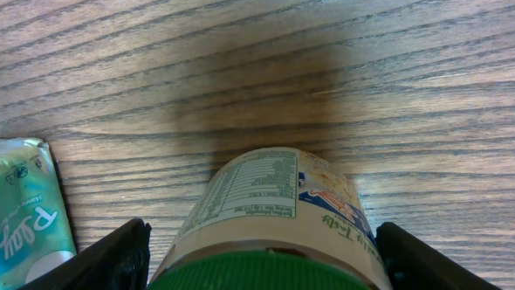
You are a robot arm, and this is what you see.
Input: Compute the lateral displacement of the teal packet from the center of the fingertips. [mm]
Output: Seen from the wrist camera, the teal packet is offset from the fingertips by 99 millimeters to the left.
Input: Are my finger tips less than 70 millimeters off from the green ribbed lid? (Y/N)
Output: Y.
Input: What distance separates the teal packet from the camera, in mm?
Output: The teal packet appears at a camera distance of 116 millimeters.
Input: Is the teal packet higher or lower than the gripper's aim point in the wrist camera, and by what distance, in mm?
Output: According to the wrist camera, the teal packet sits relative to the claw's center line at 18 millimeters down.
